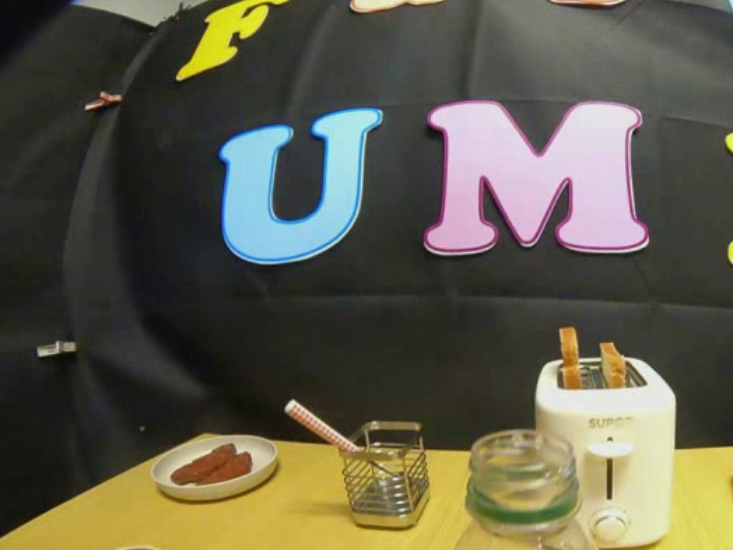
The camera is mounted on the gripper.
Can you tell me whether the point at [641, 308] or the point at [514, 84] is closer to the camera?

the point at [641, 308]

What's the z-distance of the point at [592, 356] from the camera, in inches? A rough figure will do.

25 inches

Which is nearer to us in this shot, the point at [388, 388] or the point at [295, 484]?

the point at [295, 484]

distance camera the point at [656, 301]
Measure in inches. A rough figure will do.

24 inches

